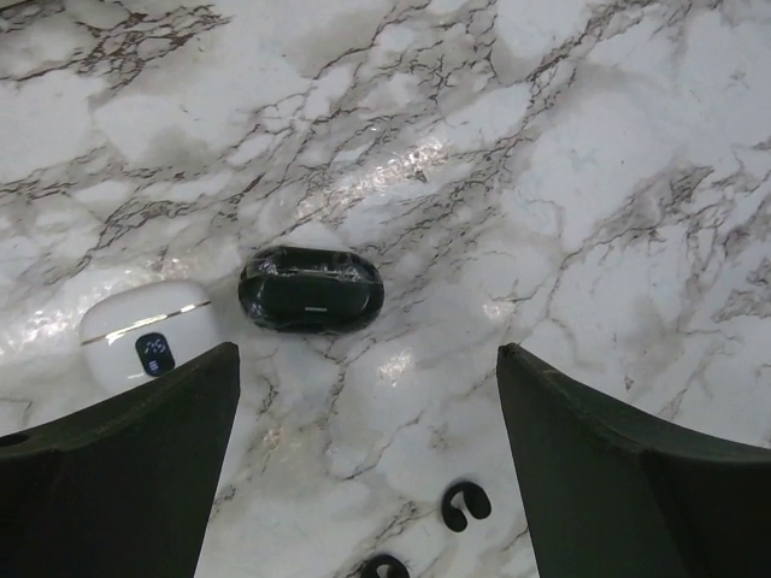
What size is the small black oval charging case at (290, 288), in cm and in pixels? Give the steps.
Real size ≈ 6.6 cm
Endpoints: (239, 284), (384, 296)
Apparent size = √((384 - 239)² + (296 - 284)²) = 145 px
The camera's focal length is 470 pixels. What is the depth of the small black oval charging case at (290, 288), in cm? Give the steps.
Depth = focal length · real size / apparent size = 470 · 6.6 / 145 = 21.4 cm
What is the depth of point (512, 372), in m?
0.131
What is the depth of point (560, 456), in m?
0.095
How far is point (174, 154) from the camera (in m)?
0.214
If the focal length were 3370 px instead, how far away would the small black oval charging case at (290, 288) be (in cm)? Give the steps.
Depth = focal length · real size / apparent size = 3370 · 6.6 / 145 = 153.4 cm
